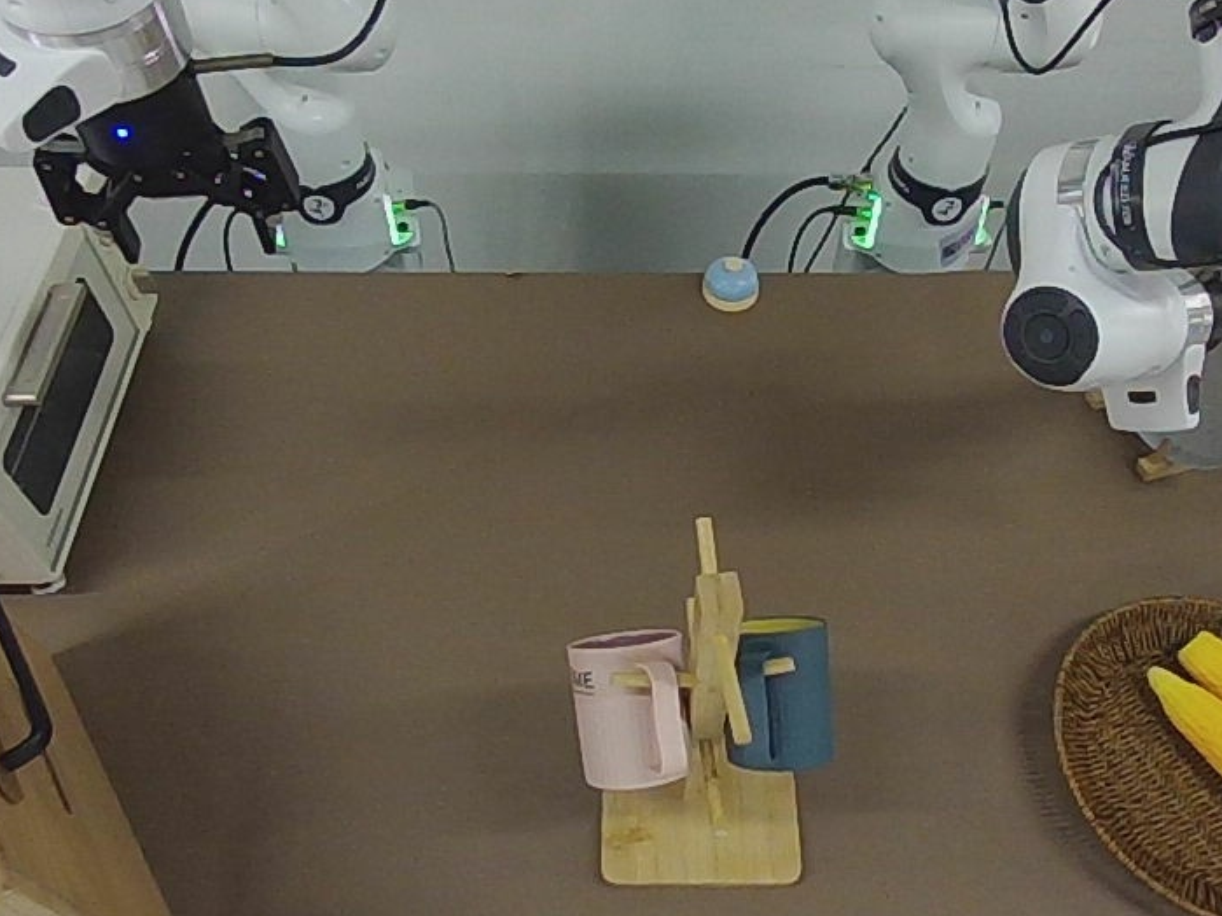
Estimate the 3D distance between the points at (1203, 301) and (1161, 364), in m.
0.067
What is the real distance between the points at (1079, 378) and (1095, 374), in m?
0.011
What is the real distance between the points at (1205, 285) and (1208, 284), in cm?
0.8
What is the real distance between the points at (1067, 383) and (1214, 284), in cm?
22.1
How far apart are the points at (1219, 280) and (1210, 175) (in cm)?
23.4
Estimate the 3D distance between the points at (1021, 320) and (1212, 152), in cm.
15.3
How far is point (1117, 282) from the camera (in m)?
0.749
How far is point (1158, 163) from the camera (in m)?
0.701
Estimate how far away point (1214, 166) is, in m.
0.672
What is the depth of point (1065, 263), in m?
0.735
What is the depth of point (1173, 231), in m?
0.700
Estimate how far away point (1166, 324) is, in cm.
77.6
